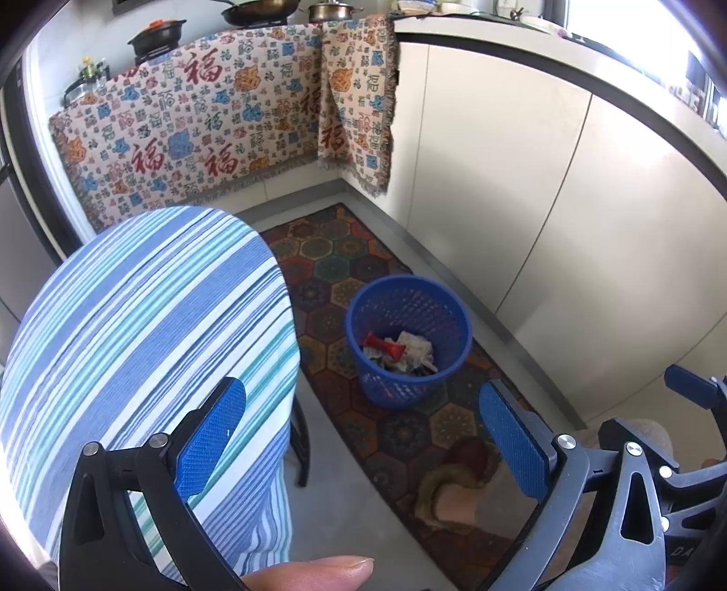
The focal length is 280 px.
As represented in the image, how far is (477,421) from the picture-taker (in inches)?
24.68

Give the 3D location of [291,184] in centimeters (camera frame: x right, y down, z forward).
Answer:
(-29.3, -48.3, 106.9)

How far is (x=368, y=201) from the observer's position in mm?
1134

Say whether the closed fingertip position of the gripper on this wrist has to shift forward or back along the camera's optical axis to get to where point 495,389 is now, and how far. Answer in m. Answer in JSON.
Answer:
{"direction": "back", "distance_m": 0.032}

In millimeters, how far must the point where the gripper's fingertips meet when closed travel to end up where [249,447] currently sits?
156

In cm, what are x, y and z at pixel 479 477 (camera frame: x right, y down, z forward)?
(27.3, 40.8, 52.7)

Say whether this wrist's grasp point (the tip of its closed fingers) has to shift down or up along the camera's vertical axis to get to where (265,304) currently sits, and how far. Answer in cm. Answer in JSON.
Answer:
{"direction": "up", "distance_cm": 3.2}

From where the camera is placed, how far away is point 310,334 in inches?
31.59

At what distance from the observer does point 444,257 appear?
820 millimetres

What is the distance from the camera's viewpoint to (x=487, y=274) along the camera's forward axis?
687mm

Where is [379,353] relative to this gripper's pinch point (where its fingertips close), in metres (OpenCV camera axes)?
(0.040, 0.085, 0.529)

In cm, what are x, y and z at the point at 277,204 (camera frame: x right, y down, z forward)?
(-35.7, -41.2, 111.1)

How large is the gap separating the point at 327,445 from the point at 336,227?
2.679 ft

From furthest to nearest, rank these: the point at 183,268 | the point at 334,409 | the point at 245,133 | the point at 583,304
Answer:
the point at 245,133
the point at 334,409
the point at 583,304
the point at 183,268

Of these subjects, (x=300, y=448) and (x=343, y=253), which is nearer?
(x=300, y=448)

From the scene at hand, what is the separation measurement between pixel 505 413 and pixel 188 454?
105mm

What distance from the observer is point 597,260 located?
0.391 meters

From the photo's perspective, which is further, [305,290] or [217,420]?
[305,290]

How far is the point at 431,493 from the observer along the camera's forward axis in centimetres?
45.2

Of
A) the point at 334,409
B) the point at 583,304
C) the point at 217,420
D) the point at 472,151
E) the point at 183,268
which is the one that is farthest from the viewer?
the point at 334,409

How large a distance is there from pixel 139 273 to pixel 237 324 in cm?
22.6

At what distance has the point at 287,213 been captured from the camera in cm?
116.1

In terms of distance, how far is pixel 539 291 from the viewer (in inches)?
21.79

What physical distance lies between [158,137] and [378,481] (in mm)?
1153

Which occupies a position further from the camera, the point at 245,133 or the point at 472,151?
the point at 245,133

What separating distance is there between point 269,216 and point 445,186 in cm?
76.9

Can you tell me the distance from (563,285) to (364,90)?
75.7 cm
